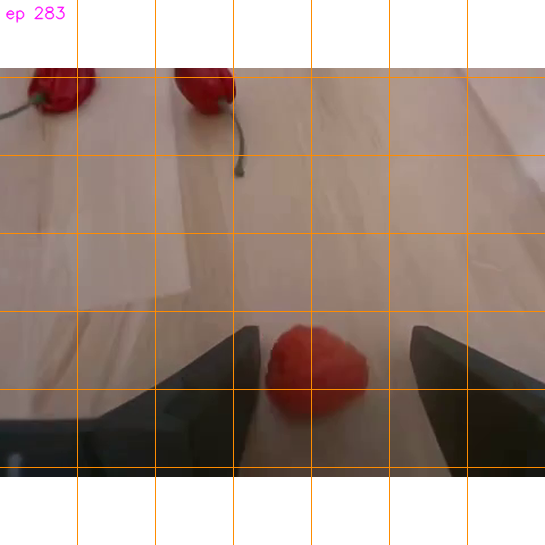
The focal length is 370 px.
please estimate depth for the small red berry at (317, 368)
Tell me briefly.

Close to 0.096 m.

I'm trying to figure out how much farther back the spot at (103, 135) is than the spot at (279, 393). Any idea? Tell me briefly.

0.057 m more distance.

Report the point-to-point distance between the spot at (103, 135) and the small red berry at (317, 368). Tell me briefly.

0.128 m or so.

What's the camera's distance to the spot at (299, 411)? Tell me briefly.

Around 0.100 m.

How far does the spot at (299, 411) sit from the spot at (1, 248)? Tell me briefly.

My estimate is 0.113 m.

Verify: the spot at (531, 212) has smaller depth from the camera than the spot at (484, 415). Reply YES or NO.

NO

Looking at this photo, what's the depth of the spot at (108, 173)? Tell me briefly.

0.146 m, roughly.

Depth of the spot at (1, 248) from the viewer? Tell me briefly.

Close to 0.132 m.

